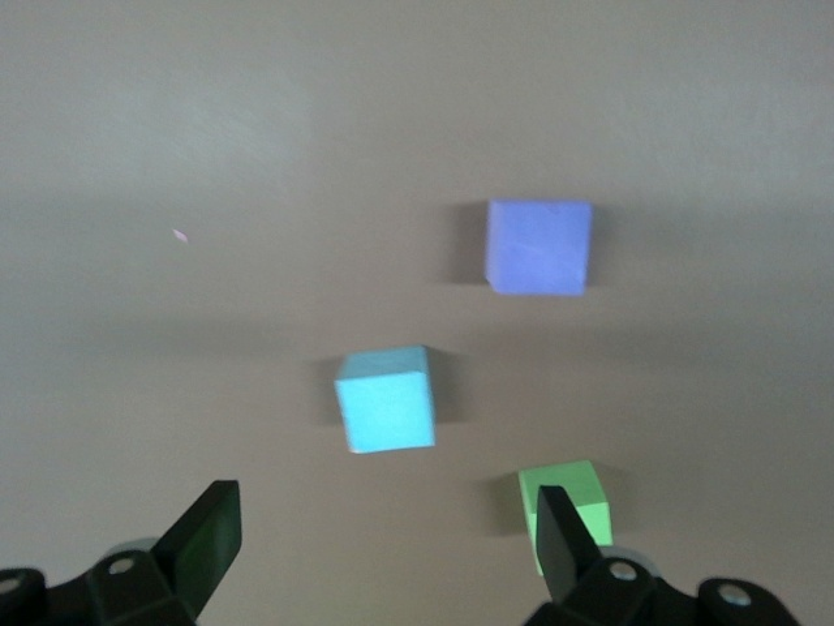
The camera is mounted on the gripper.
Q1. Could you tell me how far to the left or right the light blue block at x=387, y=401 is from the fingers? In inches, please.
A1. 0.6 inches left

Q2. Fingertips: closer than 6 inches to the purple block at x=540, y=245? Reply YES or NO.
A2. NO

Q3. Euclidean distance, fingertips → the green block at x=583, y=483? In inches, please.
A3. 11.6 inches

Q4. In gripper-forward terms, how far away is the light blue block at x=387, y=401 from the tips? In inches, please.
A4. 7.8 inches

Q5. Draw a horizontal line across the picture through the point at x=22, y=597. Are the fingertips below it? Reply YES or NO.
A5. NO

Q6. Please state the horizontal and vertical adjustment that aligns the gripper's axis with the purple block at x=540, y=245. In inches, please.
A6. 3.5 inches right, 3.7 inches up

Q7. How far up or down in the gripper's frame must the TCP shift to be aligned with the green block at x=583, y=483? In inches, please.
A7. 3.7 inches down

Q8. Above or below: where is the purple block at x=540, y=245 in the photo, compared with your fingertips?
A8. above

